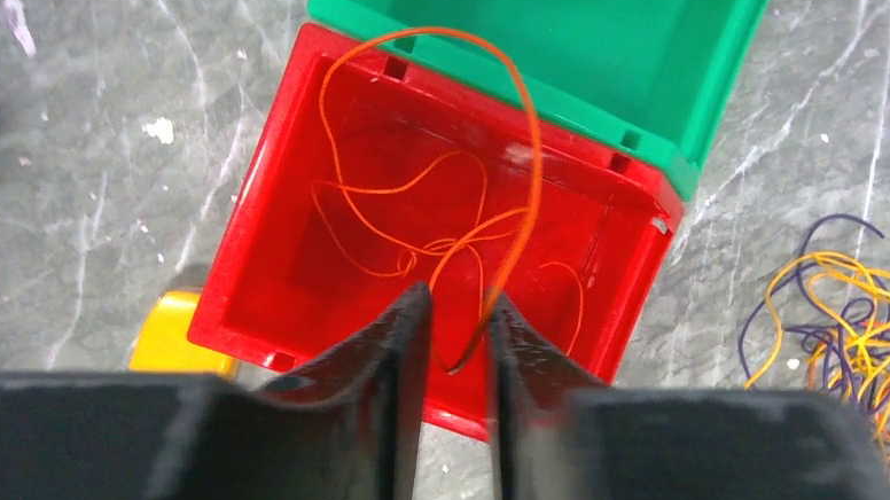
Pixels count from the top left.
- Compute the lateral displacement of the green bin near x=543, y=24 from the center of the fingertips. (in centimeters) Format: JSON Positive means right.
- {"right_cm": 3.8}
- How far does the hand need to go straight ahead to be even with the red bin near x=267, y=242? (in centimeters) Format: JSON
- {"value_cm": 3.6}
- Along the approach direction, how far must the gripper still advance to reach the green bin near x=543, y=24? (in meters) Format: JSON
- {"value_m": 0.163}
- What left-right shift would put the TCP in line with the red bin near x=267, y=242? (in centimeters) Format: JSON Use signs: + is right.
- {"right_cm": -7.5}
